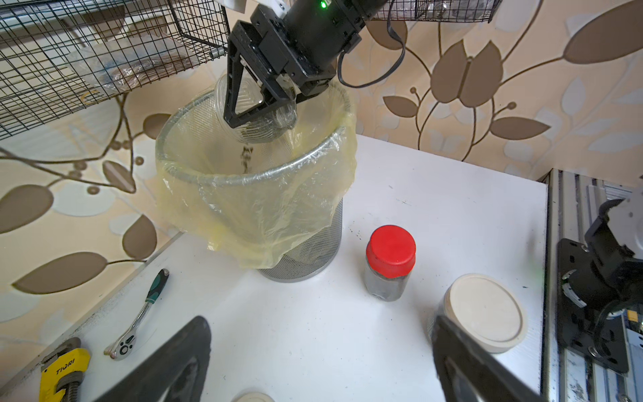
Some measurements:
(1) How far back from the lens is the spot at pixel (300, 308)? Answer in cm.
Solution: 40.7
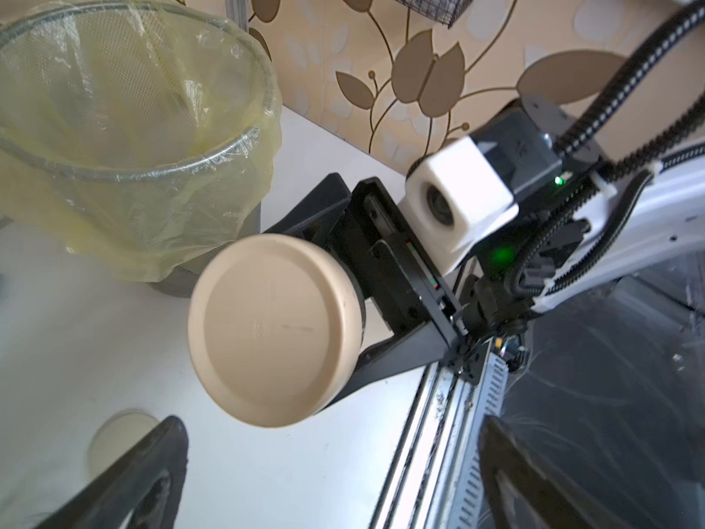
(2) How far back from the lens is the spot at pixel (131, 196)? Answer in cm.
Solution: 23.3
